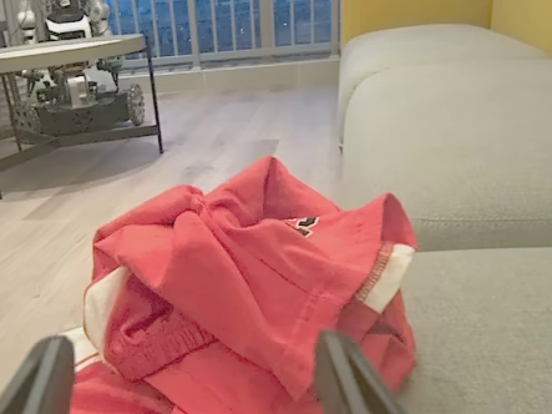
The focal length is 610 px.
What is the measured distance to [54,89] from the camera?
2794 mm

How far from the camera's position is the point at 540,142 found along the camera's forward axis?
85.2cm

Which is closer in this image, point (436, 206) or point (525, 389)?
point (525, 389)

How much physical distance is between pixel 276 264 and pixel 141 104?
2.607 meters

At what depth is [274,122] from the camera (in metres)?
2.708

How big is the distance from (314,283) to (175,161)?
1.971m

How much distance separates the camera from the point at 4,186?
2.097 meters

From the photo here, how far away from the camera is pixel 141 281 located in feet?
1.081

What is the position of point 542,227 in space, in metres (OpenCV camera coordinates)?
(0.281, 0.023, 0.699)

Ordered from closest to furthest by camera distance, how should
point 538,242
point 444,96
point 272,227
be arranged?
point 272,227 → point 538,242 → point 444,96

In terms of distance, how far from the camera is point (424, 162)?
0.845 meters

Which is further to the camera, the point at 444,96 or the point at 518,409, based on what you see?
the point at 444,96

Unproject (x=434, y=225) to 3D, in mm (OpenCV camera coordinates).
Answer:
(174, 21, 723)

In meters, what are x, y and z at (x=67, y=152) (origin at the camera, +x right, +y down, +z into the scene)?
(-0.864, -0.229, 2.478)

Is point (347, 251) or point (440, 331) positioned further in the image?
point (440, 331)

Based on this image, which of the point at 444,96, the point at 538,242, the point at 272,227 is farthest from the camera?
the point at 444,96

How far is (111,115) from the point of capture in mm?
2733

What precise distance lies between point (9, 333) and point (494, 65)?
1.190m

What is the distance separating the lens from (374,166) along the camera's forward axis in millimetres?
913

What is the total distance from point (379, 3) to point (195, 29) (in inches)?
54.62

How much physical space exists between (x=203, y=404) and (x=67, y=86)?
2714mm

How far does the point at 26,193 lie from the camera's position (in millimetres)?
2019

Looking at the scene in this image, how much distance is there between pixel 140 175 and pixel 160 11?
76.25 inches
